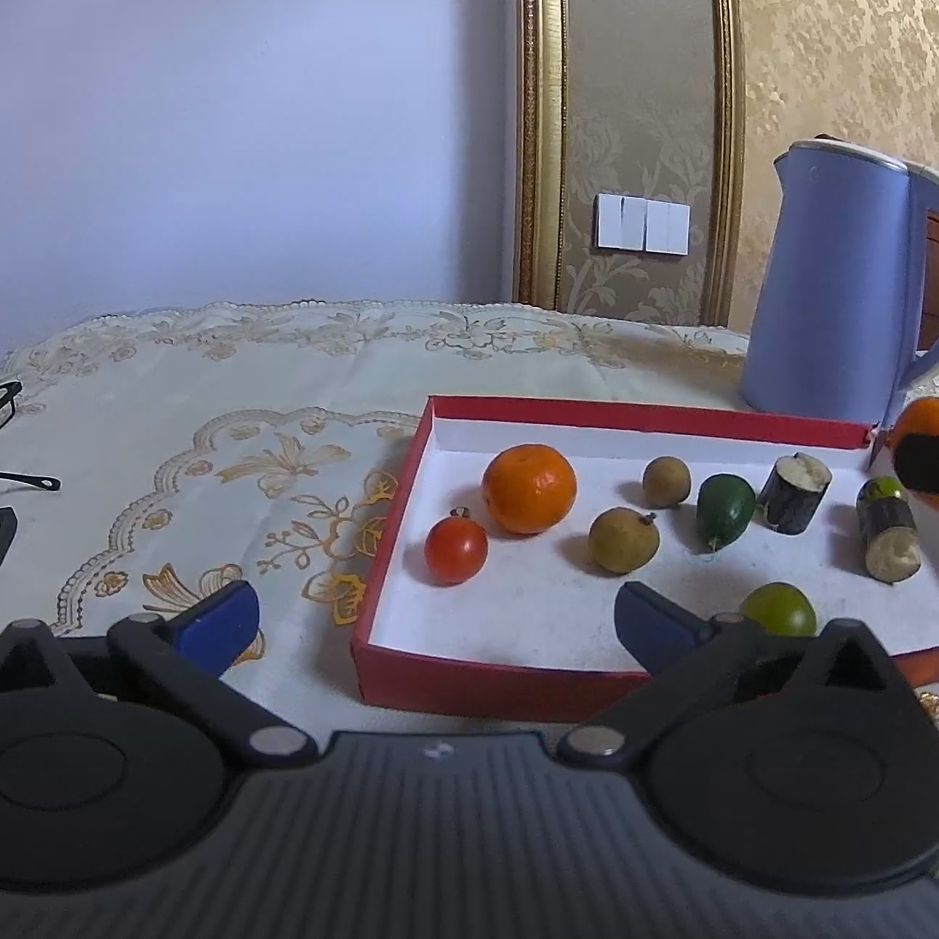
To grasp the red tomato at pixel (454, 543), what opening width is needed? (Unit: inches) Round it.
1 inch
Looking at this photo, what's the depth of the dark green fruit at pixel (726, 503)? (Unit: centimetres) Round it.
23 centimetres
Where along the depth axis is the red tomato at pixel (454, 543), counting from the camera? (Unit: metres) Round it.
0.22 metres
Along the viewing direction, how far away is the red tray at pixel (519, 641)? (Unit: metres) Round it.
0.20 metres
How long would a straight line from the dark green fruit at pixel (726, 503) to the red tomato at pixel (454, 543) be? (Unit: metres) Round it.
0.13 metres
